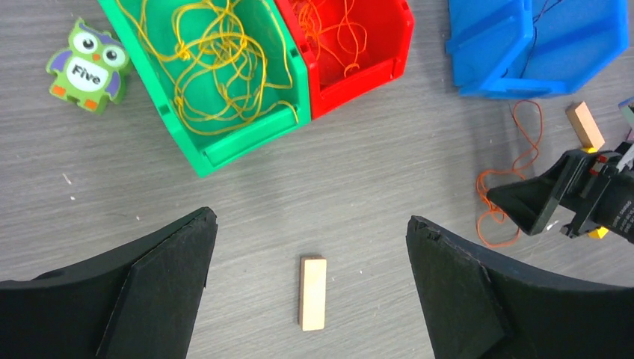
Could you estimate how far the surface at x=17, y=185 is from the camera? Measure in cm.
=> About 27.3 centimeters
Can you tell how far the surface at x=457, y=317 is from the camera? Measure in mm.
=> About 96 millimeters
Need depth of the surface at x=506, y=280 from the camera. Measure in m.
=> About 0.072 meters
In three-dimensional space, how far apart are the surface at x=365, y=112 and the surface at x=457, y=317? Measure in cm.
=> About 30.4 centimeters
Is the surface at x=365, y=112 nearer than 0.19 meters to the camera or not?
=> No
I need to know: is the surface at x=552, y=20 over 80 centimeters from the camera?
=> No
